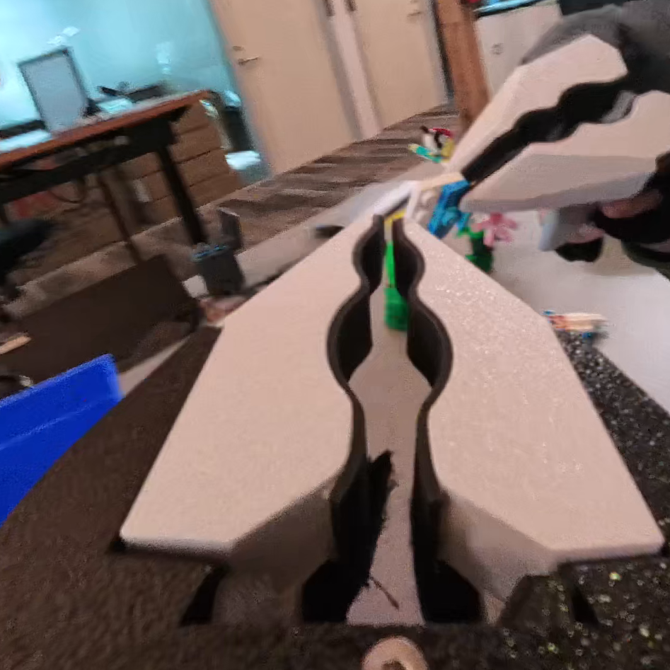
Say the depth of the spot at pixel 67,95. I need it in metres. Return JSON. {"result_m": 2.38}
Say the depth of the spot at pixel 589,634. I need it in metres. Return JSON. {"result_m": 0.05}
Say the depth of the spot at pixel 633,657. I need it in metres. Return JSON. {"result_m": 0.05}
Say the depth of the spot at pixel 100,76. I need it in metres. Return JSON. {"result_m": 3.72}
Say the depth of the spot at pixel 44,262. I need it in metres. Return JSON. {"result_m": 3.90}
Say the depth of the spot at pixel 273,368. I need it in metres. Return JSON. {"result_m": 0.09}
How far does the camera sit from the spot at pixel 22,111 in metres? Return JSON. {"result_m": 3.61}
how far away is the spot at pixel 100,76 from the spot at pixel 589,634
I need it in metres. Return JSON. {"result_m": 4.34}
